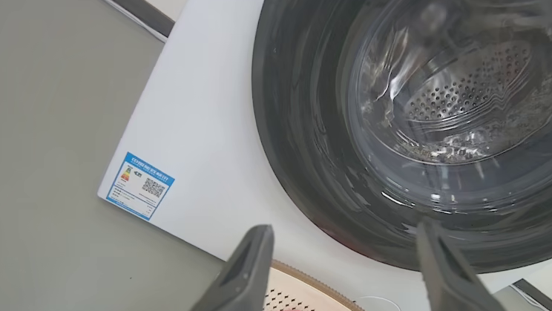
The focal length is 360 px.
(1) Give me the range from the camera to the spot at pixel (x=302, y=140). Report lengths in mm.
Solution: 463 mm
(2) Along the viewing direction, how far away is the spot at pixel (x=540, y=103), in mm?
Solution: 410 mm
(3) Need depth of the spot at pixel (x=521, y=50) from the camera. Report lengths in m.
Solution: 0.39 m
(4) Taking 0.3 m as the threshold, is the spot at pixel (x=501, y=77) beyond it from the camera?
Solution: yep
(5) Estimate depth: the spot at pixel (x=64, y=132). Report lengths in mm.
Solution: 703 mm
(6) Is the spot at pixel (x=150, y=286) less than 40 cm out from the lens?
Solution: nope
